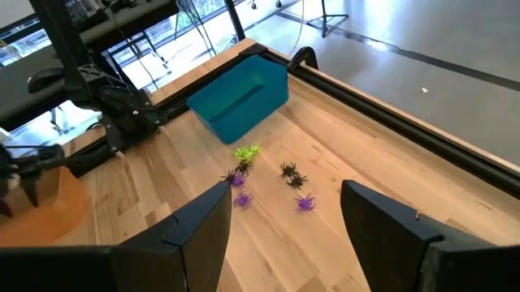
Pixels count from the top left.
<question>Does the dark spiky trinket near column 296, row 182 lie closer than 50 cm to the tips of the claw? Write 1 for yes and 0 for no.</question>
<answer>1</answer>
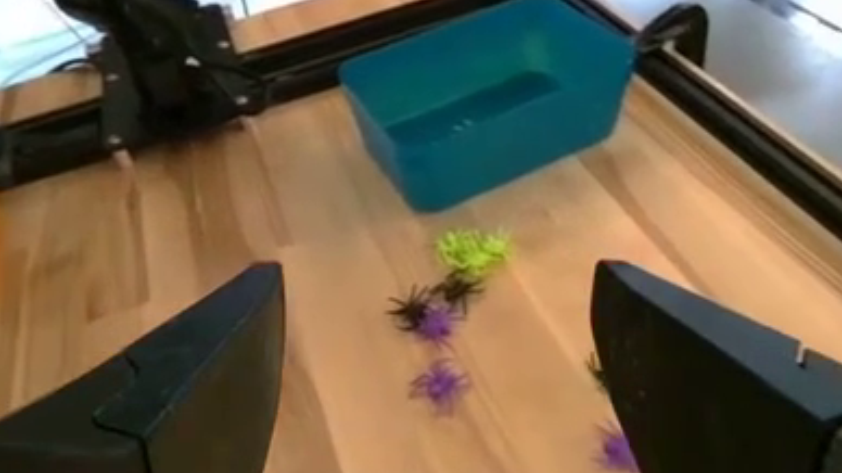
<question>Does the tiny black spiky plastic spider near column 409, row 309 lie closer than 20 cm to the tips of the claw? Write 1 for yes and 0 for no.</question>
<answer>0</answer>
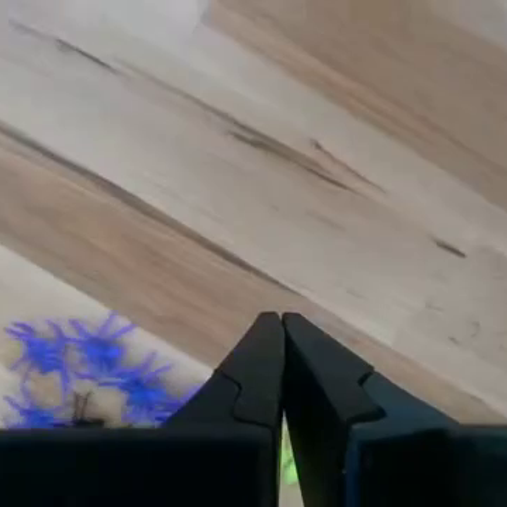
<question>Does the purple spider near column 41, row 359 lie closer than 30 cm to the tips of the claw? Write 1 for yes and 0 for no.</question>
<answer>1</answer>
